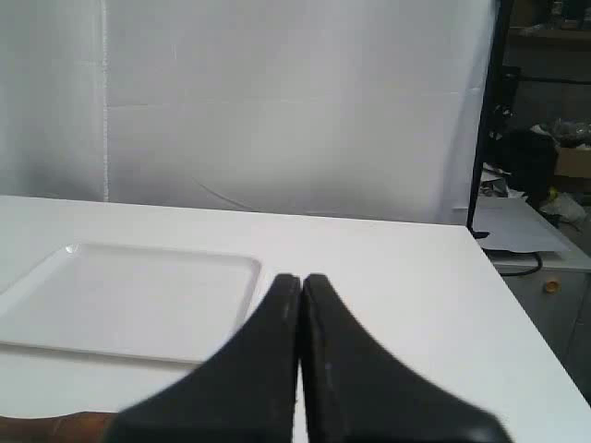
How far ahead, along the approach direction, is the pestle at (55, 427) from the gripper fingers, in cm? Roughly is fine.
About 14 centimetres, forward only.
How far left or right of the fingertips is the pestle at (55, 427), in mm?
It comes to 162 millimetres to the left.
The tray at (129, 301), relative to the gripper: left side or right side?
Left, that's it.
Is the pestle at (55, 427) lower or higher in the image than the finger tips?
In the image, the pestle at (55, 427) appears lower than the finger tips.
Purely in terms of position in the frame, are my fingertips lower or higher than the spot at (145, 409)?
The fingertips are higher in the frame.
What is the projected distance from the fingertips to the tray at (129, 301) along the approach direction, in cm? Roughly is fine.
Something like 32 centimetres.
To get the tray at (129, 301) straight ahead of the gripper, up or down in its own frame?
It's down.
